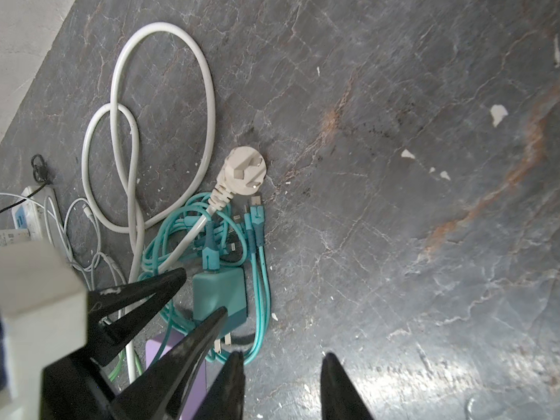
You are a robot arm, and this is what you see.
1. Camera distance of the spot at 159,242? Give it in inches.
The depth is 10.1 in.
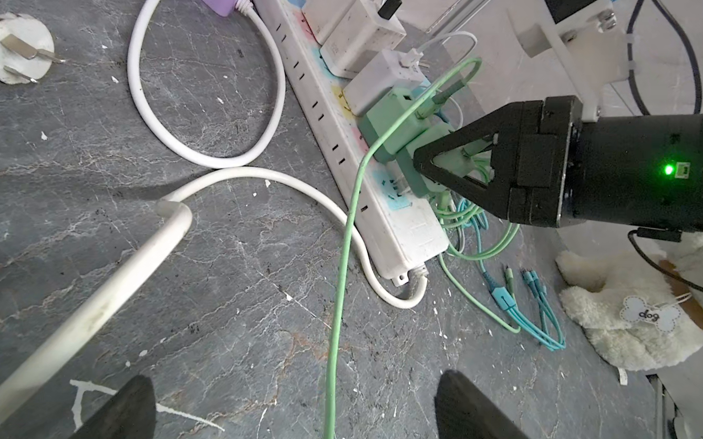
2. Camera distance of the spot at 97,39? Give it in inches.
The depth is 7.7 in.
